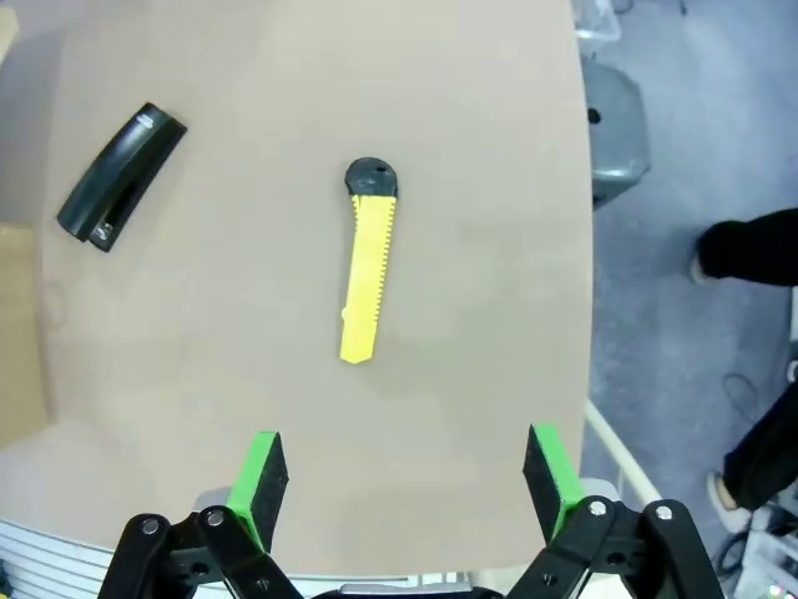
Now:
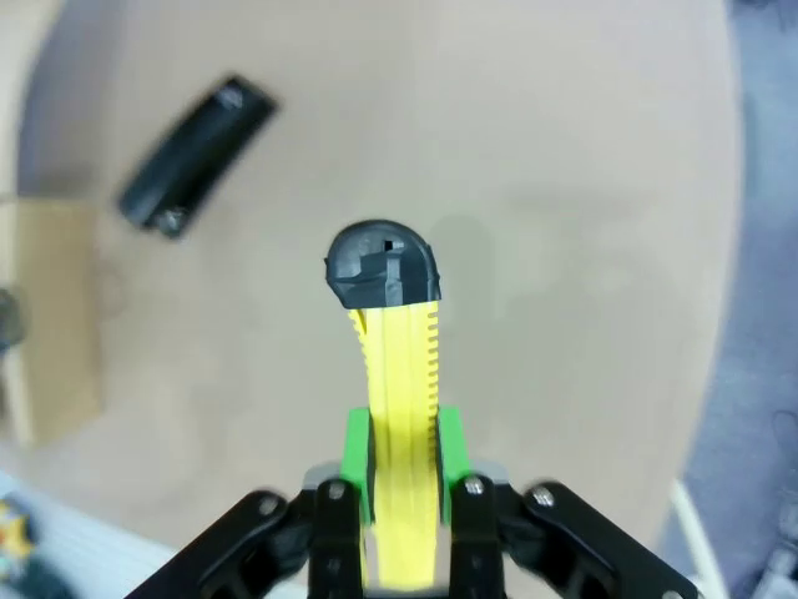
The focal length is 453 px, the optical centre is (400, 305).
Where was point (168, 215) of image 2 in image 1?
[99, 227]
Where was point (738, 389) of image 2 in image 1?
[680, 361]
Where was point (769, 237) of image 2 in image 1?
[688, 211]
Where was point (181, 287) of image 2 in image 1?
[115, 292]
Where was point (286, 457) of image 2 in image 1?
[219, 437]
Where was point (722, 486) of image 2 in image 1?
[682, 456]
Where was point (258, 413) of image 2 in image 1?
[191, 398]
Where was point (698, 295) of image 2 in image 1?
[573, 239]
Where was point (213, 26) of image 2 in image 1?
[129, 66]
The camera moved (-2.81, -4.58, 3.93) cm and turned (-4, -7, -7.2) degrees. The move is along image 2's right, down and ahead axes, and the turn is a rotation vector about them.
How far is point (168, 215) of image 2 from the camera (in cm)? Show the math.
In image 1: (99, 227)
Lens distortion: too large to triangulate
Depth ≈ 26.9 cm
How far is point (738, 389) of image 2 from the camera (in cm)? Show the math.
In image 1: (680, 361)
Lens distortion: too large to triangulate
Depth ≈ 111.2 cm
